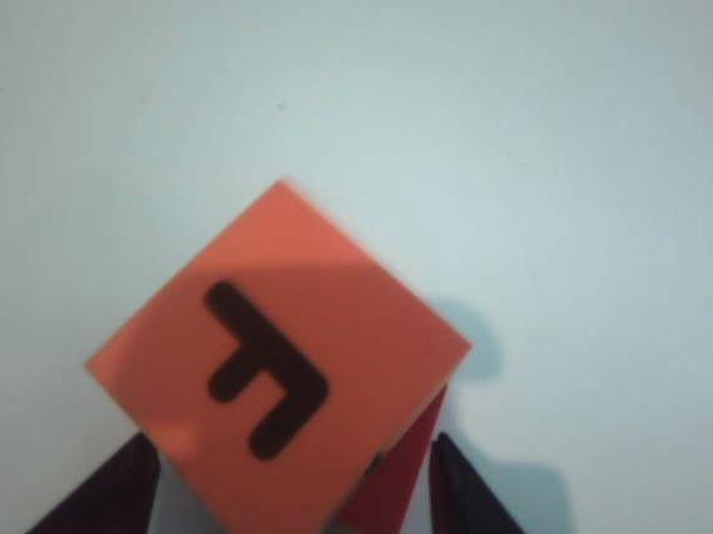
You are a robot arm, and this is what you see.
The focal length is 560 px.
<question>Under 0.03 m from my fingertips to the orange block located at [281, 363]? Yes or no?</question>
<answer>Yes.</answer>
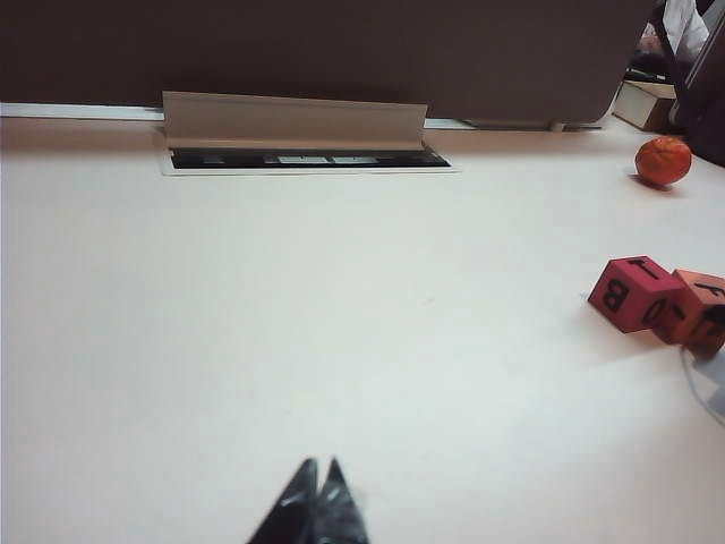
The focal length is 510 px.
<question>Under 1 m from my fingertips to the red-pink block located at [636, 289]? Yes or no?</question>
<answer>Yes.</answer>
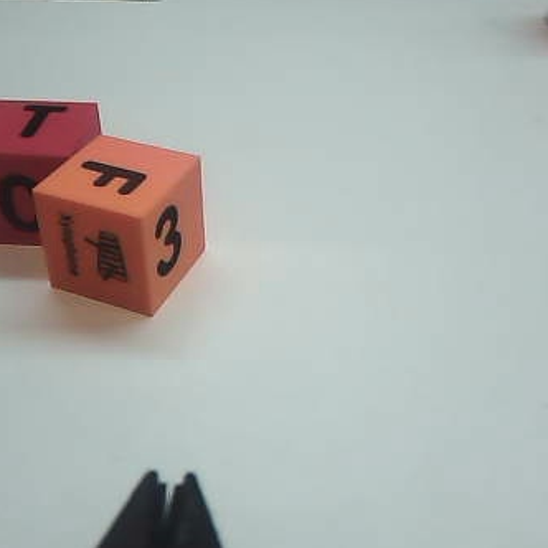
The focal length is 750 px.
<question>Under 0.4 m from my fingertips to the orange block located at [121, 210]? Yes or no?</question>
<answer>Yes.</answer>
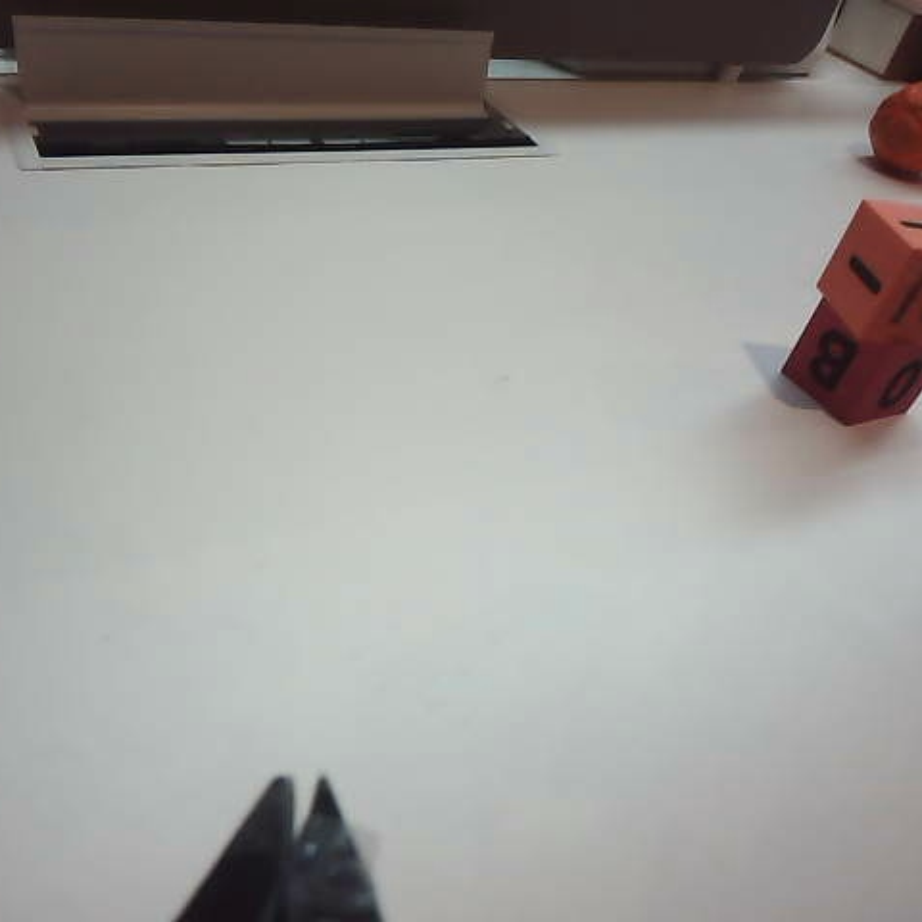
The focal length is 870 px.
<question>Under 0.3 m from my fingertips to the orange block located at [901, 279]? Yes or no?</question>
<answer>No.</answer>
